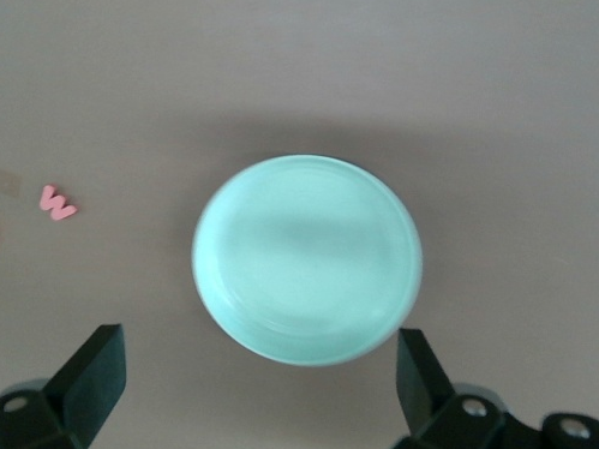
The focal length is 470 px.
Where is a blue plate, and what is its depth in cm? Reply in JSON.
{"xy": [307, 250], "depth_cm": 42.9}
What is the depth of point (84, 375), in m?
0.121
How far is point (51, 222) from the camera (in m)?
0.449
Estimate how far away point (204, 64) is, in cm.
40.5
